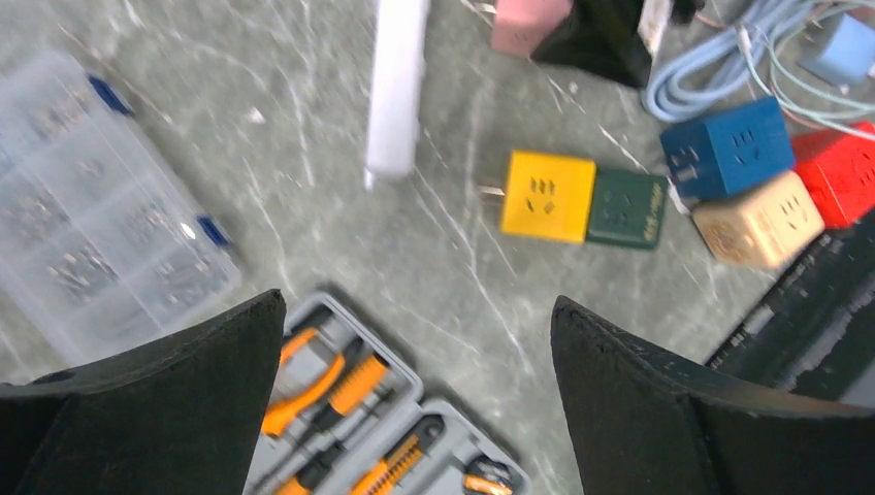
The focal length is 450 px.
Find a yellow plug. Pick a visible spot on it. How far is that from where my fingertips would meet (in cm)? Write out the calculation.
Where the fingertips would meet: at (418, 302), depth ≈ 14.9 cm
Yellow plug: at (551, 179), depth ≈ 31.1 cm
Ahead = object depth - fingertip depth = 31.1 - 14.9 = 16.2 cm
Right of the fingertips ≈ 8.7 cm
Down from the fingertips ≈ -6.7 cm
Total distance = √(ahead² + right² + down²) = √(16.2² + 8.7² + (-6.7)²) = 19.6 cm
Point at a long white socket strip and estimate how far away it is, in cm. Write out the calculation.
Pixel: (399, 59)
Opposite edges: (370, 91), (419, 96)
Apparent size = √((419 - 370)² + (96 - 91)²) = 49 px
Physical size ≈ 3.1 cm
Distance = focal length · physical size / apparent size = 450 · 3.1 / 49 = 28.5 cm
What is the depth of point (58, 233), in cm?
31.1
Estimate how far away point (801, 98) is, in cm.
38.5
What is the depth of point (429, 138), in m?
0.36
